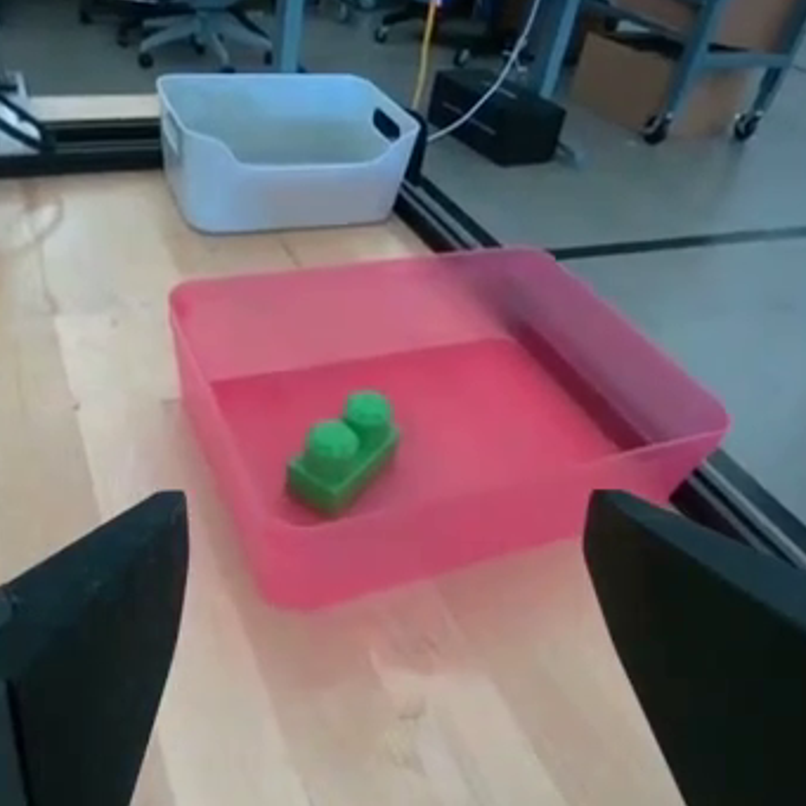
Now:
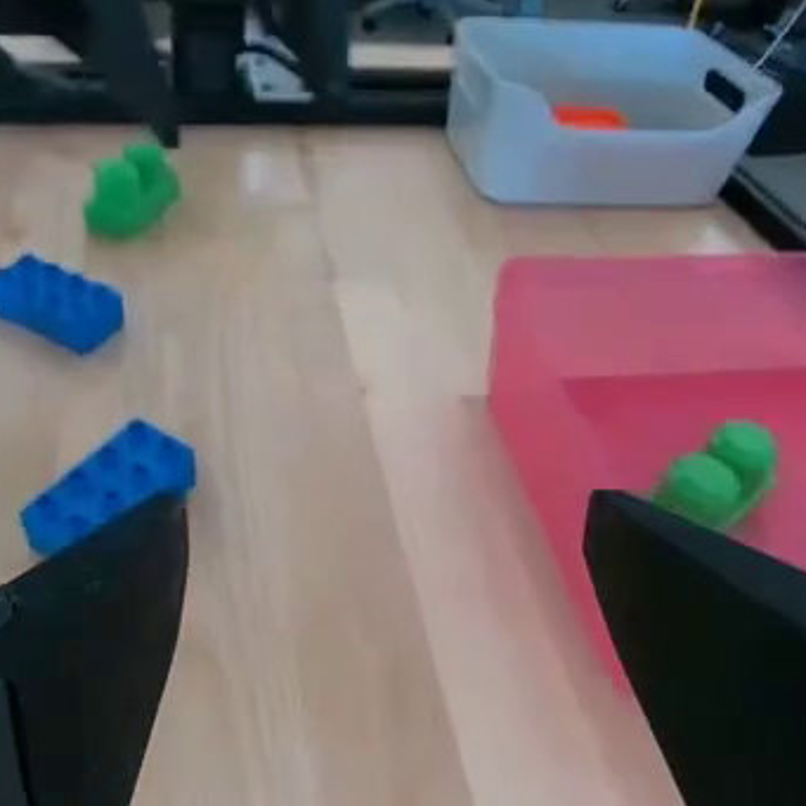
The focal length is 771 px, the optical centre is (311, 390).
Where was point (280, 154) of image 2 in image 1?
[9, 204]
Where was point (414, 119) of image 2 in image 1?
[135, 163]
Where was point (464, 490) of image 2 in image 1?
[160, 476]
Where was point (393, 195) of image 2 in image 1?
[114, 233]
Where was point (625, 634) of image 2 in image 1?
on the gripper
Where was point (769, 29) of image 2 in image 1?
[507, 55]
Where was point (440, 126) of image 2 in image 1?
[159, 168]
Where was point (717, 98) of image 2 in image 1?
[382, 132]
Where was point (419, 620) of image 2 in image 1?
hidden
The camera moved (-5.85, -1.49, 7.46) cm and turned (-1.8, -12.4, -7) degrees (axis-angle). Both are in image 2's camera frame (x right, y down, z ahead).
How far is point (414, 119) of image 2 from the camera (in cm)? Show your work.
Match in image 1: (135, 163)
Lens distortion: small
With the camera's turn undone = (135, 163) rotated by (1.8, 12.4, 7) degrees = (333, 132)
Shift in x = 333 − 414 = -81 px
Pixels from centre = 333 − 311 = 22 px
Depth = (focal length × move right − pixels from centre × move ahead) / shift = (771 × (-5.85) − 22 × 7.46) / (-81) = (-4510.35 − 164.12) / (-81) = -4674.47 / (-81) = 57.7 cm
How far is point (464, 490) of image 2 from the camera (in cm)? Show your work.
Match in image 1: (160, 476)
Lens distortion: small
With the camera's turn undone = (160, 476) rotated by (1.8, 12.4, 7) degrees = (321, 442)
Shift in x = 321 − 464 = -143 px
Pixels from centre = 321 − 311 = 10 px
Depth = (focal length × move right − pixels from centre × move ahead) / shift = (771 × (-5.85) − 10 × 7.46) / (-143) = (-4510.35 − 74.6) / (-143) = -4584.95 / (-143) = 32.1 cm
